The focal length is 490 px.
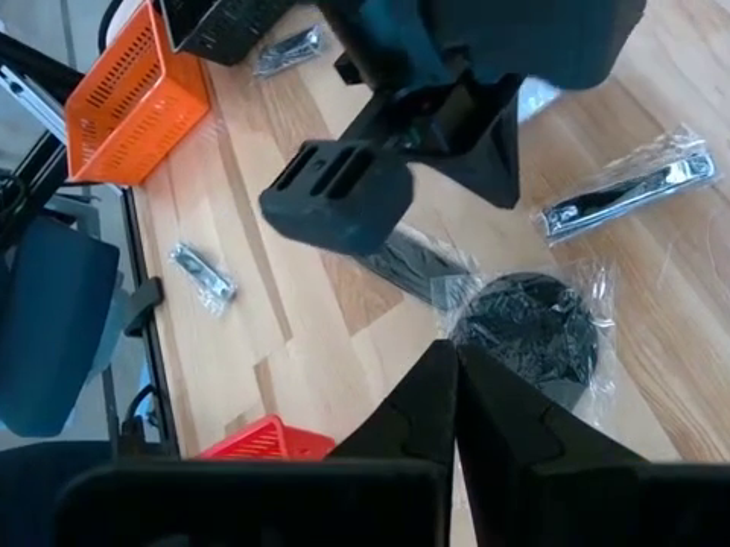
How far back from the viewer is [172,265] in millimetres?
458

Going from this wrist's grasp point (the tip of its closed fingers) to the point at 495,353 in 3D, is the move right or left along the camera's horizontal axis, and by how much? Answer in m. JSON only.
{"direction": "right", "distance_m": 0.048}

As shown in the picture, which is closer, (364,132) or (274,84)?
(364,132)

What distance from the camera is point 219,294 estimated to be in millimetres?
400

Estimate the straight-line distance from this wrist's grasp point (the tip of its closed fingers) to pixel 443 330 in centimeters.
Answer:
17.4

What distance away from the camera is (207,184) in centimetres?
45.2

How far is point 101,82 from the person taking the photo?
520mm

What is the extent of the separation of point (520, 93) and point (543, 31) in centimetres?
14.4

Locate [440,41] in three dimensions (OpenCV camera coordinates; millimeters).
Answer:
(24, -74, 155)

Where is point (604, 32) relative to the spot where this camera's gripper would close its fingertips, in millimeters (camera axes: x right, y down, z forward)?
(45, -85, 21)

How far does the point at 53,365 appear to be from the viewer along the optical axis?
1.22 metres

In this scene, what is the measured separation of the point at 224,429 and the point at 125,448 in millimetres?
74

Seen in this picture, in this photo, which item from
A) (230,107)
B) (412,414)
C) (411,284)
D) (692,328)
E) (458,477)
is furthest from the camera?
(230,107)

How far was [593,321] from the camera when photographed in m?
0.23

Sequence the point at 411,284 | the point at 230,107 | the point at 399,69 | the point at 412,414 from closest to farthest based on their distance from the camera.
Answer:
the point at 412,414 < the point at 399,69 < the point at 411,284 < the point at 230,107

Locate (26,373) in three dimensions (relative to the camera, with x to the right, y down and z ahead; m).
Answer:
(-0.823, 0.244, 1.271)

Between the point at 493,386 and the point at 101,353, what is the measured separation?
1.43 metres

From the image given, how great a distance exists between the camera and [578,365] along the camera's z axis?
0.750ft

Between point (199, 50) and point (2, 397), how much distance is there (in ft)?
4.19

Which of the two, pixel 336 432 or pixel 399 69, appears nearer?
pixel 399 69

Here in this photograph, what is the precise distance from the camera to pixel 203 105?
1.523ft

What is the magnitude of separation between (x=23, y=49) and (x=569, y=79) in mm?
568

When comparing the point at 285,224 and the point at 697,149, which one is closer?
the point at 285,224

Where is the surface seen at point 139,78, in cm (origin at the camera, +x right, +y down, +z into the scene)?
(-22.7, -19.8, 51.9)

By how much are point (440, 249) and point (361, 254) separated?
5.52 inches

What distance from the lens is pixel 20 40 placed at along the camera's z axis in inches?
20.32

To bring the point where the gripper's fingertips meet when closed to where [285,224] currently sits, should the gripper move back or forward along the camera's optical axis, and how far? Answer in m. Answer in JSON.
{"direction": "forward", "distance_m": 0.065}
